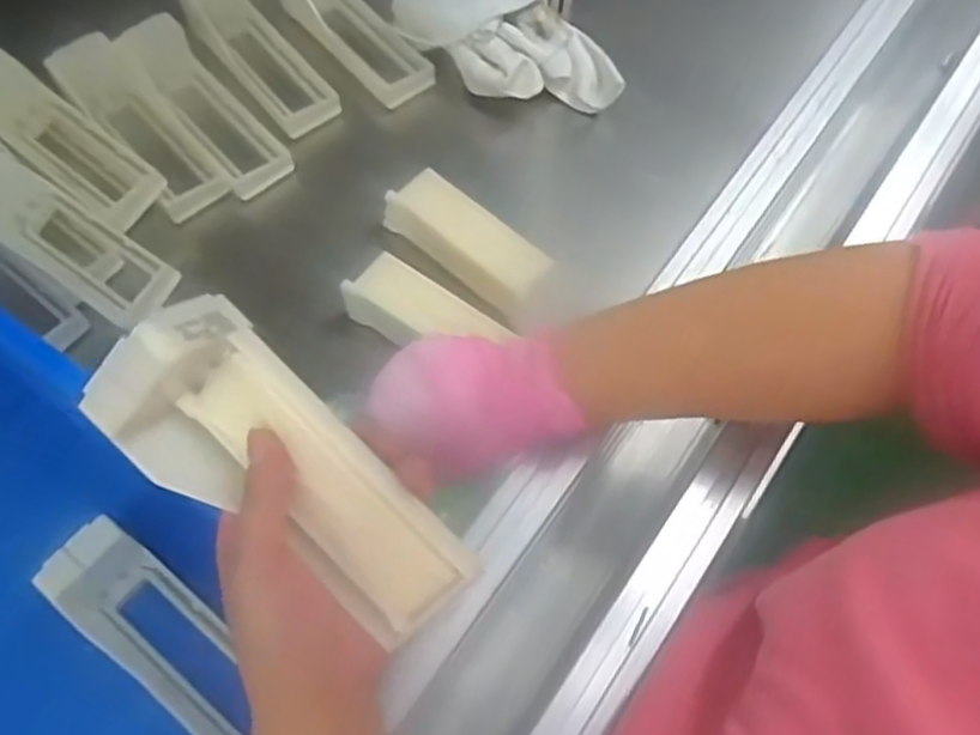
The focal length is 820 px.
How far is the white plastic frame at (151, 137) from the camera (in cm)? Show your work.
Edge pixels: (69, 43), (207, 206)
True size ≈ 16.5 cm
Apparent size = √((207 − 69)² + (206 − 43)²) = 214 px
Depth = focal length × true size / apparent size = 820 × 16.5 / 214 = 63.2 cm
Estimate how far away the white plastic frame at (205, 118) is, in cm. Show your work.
Edge pixels: (142, 21), (271, 186)
True size ≈ 16.5 cm
Apparent size = √((271 − 142)² + (186 − 21)²) = 209 px
Depth = focal length × true size / apparent size = 820 × 16.5 / 209 = 64.7 cm
